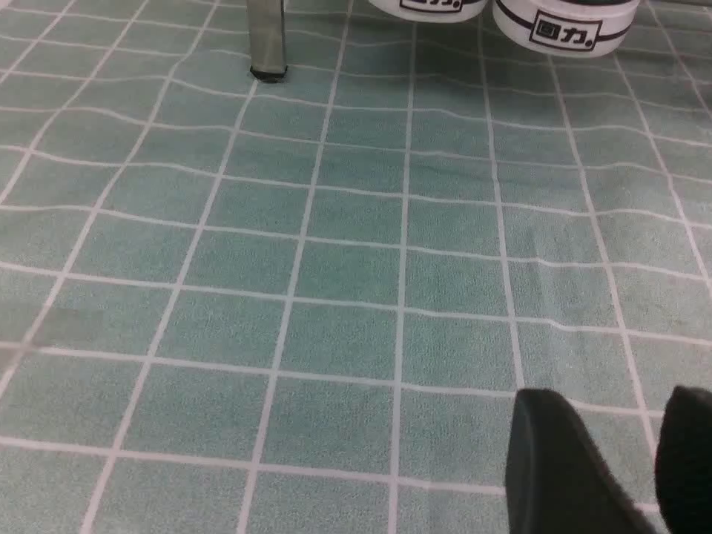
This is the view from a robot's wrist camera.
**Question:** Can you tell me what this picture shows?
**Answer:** A green floor covering with a grid of pale lines stretches out before a dark gripper, with a metal leg and the white toes of a pair of shoes at the top.

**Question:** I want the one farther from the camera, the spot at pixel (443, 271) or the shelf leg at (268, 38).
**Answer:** the shelf leg at (268, 38)

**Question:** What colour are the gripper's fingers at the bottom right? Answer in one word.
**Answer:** Black

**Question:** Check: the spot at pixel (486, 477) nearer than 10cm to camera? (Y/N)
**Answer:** N

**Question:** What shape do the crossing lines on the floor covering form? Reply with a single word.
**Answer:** Squares

